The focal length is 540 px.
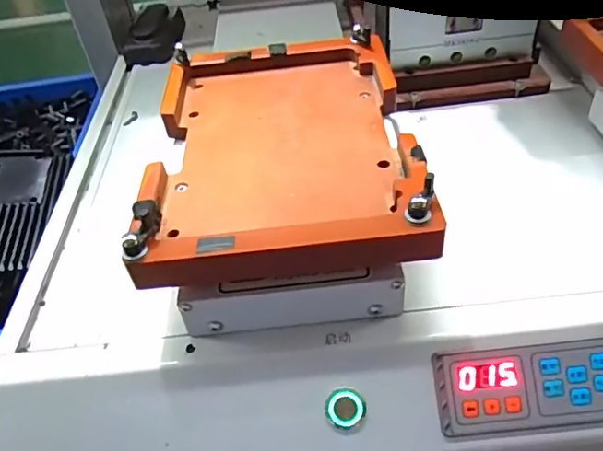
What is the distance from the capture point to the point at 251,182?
31.3 centimetres

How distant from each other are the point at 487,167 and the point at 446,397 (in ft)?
0.595

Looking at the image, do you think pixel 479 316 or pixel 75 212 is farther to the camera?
pixel 75 212

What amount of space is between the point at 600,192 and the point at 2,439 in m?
0.393

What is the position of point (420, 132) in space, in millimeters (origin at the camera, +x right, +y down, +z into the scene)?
(94, -73, 422)

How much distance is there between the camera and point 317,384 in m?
0.304

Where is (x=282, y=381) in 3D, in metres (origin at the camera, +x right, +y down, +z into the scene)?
(-0.011, 0.089, 0.305)

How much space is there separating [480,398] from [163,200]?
204 millimetres

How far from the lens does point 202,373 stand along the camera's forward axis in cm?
29.9

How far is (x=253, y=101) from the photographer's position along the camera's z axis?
38.4 cm

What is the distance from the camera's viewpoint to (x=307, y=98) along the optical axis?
38.1 cm

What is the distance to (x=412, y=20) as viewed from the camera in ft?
1.388

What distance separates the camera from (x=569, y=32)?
1.335ft

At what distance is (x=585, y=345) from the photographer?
0.931ft

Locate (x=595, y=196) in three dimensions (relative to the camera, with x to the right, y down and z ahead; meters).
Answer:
(0.195, -0.019, 0.356)

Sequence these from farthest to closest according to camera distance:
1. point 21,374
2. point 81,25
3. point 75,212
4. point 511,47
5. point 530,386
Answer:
point 81,25
point 511,47
point 75,212
point 21,374
point 530,386

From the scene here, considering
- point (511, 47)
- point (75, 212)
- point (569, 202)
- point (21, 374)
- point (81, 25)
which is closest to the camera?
point (21, 374)

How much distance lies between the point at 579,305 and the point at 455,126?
0.180 metres

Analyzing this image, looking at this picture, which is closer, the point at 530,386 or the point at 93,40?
the point at 530,386

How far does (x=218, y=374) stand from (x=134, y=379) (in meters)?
0.045

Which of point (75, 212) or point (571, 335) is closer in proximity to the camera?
point (571, 335)

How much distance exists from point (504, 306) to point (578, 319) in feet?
0.123

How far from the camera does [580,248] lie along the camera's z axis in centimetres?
32.8
